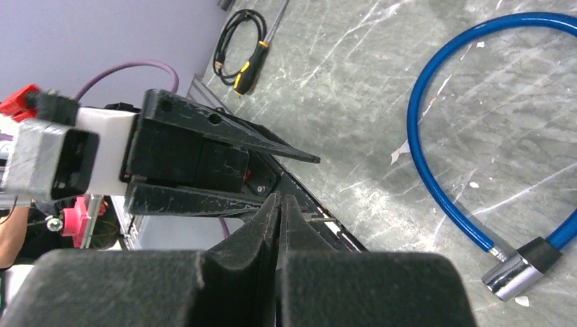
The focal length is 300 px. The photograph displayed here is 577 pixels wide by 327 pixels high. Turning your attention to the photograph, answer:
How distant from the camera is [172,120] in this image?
0.198 m

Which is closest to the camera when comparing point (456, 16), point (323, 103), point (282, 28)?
point (456, 16)

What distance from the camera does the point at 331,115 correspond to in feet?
1.377

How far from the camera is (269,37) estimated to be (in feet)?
1.732

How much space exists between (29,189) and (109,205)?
1.261 m

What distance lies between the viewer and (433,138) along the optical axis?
321mm

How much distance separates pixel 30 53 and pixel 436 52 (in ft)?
2.151

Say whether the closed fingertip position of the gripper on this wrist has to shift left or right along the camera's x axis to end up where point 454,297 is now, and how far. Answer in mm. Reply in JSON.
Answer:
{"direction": "right", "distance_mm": 22}

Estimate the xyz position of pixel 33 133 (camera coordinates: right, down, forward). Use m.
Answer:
(-0.135, -0.015, 0.152)

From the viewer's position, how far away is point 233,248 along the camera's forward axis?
0.079 metres

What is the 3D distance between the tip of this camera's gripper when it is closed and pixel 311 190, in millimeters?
286

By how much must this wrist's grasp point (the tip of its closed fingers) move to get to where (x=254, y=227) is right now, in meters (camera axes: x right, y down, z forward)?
(-0.007, 0.003, -0.053)

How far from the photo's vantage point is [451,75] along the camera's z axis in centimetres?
31.4

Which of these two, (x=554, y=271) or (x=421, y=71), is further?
(x=421, y=71)

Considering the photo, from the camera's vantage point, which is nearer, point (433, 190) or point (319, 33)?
point (433, 190)

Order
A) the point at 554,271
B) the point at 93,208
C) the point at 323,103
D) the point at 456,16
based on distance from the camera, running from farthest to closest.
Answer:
the point at 93,208 → the point at 323,103 → the point at 456,16 → the point at 554,271

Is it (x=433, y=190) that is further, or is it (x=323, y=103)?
(x=323, y=103)

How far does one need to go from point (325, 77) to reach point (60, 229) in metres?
1.298

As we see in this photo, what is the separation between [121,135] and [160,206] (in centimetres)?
5.4

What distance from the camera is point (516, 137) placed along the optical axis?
0.885 ft

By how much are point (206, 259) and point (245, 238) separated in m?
0.052

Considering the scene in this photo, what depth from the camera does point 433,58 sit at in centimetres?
32.0

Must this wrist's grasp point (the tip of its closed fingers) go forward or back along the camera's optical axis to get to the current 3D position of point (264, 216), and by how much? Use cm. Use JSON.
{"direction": "back", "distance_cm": 4.1}

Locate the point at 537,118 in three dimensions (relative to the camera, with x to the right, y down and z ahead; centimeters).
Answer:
(21.7, -3.9, 26.1)

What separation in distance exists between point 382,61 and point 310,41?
140 mm

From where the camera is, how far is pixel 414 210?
1.076 feet

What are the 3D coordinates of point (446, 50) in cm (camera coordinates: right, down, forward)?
(16.3, -11.9, 31.1)
